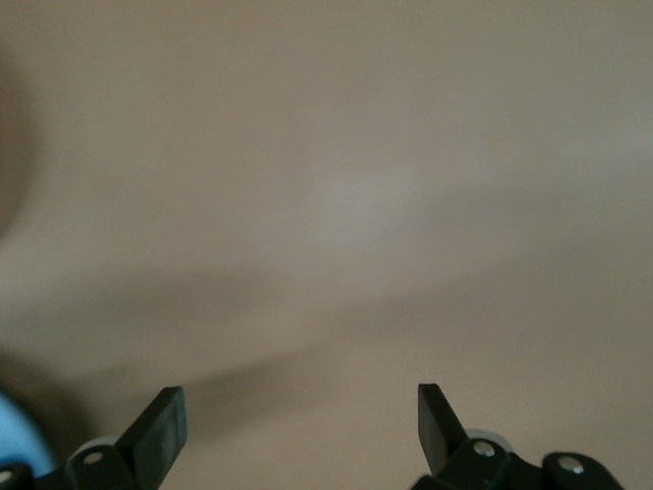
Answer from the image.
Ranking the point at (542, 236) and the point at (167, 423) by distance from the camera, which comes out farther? The more distant is the point at (542, 236).
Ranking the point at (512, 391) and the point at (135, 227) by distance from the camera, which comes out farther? The more distant is the point at (512, 391).
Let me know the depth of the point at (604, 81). Roughly 32.8 cm.
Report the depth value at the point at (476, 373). Roughly 30.4 cm.
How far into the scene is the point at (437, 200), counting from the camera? Depth: 29.8 cm.
